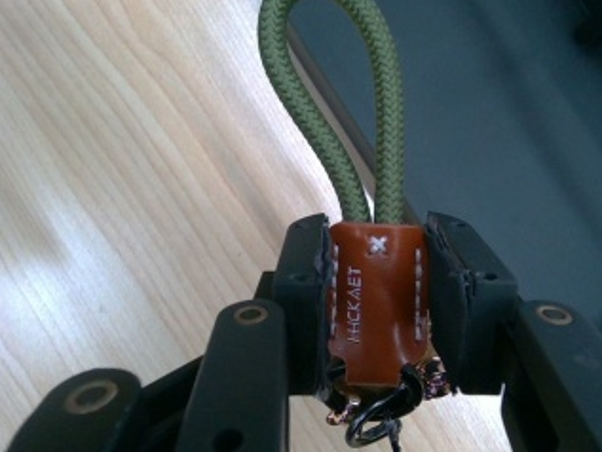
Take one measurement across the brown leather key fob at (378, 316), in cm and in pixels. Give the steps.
Actual span ≈ 3.6 cm
Endpoints: (378, 225), (378, 388)
Span in the image = 388 − 225 = 163 px
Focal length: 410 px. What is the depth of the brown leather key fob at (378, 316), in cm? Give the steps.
Depth = focal length × actual span / span in the image = 410 × 3.6 / 163 = 9.1 cm
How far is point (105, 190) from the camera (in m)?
0.205
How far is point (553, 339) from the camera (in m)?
0.063
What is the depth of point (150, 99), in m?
0.209
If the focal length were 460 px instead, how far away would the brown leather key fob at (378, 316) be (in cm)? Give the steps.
Depth = focal length × actual span / span in the image = 460 × 3.6 / 163 = 10.2 cm
